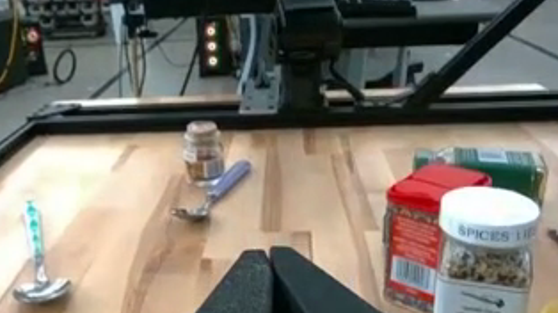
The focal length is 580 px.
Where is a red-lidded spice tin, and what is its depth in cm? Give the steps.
Location: (411, 235)
Edge pixels: (388, 298), (448, 166)
Span in pixels = √((448 − 388)² + (298 − 166)²) = 145 px
Real span ≈ 9.6 cm
Distance = focal length × real span / span in pixels = 580 × 9.6 / 145 = 38.4 cm
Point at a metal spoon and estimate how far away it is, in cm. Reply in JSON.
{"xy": [48, 288], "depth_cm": 41.5}
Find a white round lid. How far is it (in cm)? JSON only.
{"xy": [489, 217], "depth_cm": 26.9}
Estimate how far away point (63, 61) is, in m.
5.064
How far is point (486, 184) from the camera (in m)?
0.369
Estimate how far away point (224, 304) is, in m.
0.080
